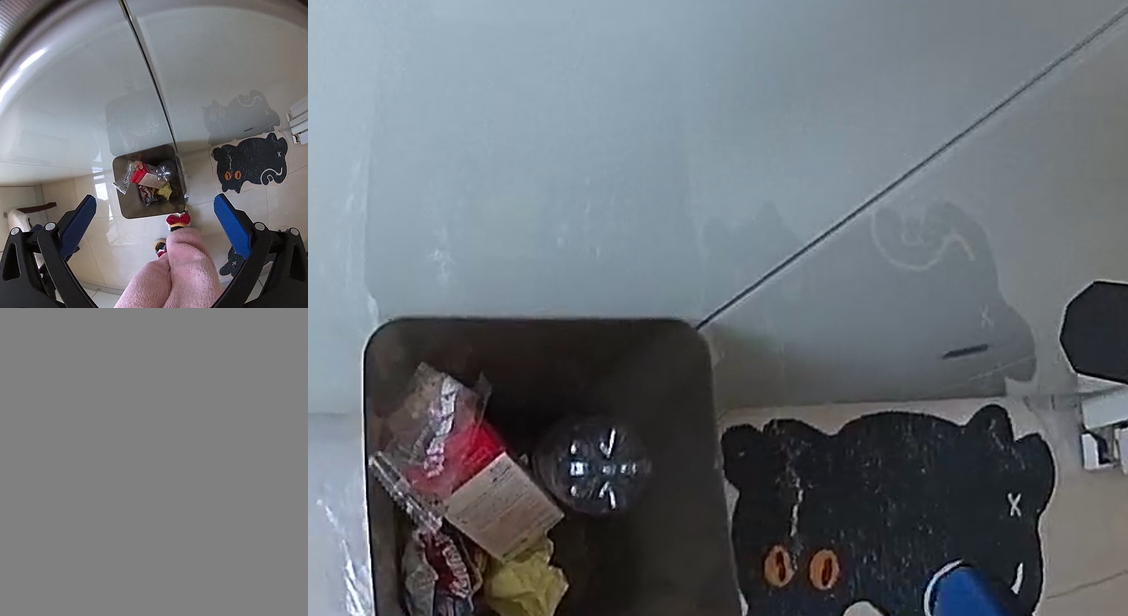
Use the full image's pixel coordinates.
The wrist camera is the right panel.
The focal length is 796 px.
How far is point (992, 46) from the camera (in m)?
0.210
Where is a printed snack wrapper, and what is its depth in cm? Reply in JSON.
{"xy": [442, 582], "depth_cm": 51.1}
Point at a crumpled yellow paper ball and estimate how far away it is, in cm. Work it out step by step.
Position in the image: (526, 590)
Edges: (492, 609), (563, 573)
Apparent size = sqrt((563 - 492)^2 + (609 - 573)^2) = 80 px
Real size ≈ 5.9 cm
Depth = focal length * real size / apparent size = 796 * 5.9 / 80 = 58.7 cm
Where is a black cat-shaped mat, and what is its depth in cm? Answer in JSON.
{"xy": [891, 516], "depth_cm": 90.8}
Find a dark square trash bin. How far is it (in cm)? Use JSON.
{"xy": [698, 549], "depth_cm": 46.3}
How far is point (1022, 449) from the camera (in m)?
1.003
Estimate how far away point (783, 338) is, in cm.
54.9
